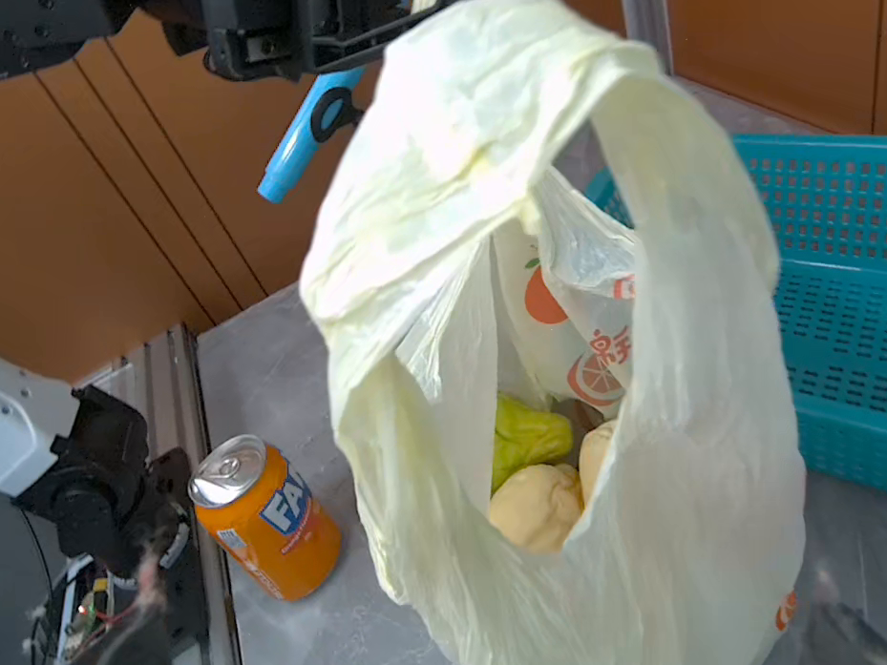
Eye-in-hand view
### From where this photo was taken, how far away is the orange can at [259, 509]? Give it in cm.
about 42.5 cm

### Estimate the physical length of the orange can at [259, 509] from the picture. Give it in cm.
about 12.2 cm

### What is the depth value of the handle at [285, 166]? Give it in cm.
about 62.8 cm

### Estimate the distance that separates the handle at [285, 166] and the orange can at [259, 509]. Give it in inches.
about 12.6 in

